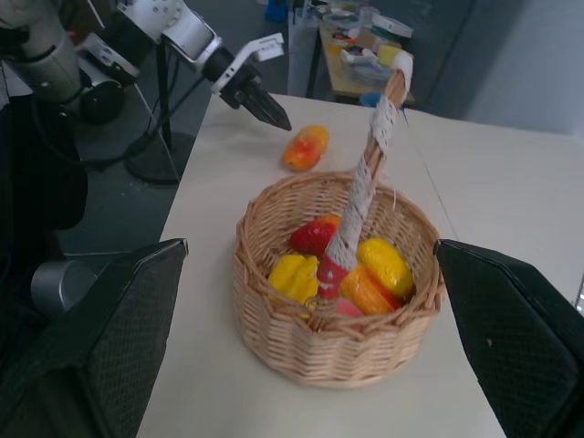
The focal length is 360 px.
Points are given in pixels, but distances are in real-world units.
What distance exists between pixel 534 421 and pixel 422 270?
0.950 feet

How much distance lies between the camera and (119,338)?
6.2cm

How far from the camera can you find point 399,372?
32.2cm

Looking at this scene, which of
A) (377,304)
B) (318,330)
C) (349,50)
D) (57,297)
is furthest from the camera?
(349,50)

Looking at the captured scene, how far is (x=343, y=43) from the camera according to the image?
1.220 m

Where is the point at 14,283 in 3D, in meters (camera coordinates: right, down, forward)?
(-0.349, 0.083, 0.455)

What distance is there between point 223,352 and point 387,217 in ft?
0.672

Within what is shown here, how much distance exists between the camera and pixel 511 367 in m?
0.068

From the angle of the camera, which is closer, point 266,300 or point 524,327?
point 524,327

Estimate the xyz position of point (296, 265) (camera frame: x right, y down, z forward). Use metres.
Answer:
(0.008, 0.042, 0.327)

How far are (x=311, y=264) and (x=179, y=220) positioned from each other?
17.8 centimetres

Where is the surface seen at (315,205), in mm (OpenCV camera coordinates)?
(30, -14, 385)

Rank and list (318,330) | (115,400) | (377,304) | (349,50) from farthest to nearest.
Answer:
(349,50)
(377,304)
(318,330)
(115,400)

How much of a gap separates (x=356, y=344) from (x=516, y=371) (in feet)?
0.603

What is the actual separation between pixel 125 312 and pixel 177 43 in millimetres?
424

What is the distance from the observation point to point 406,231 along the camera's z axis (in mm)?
354

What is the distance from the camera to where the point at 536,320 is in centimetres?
6.3

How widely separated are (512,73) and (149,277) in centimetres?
105.7

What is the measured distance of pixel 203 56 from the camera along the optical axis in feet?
1.415

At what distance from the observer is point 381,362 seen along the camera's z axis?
0.874 feet

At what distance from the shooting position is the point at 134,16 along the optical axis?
384mm

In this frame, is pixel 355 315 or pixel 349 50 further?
pixel 349 50

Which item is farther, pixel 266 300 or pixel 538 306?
pixel 266 300
